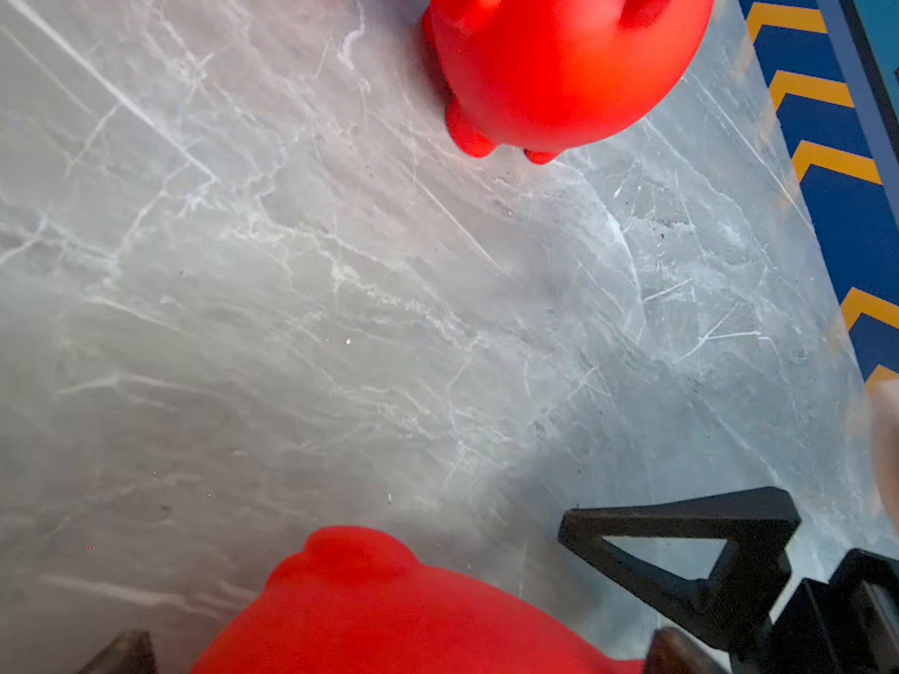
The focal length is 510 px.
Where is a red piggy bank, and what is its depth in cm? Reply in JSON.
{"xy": [568, 15], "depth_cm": 16.7}
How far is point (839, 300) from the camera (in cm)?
56.5
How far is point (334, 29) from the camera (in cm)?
20.7
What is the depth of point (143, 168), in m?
0.15
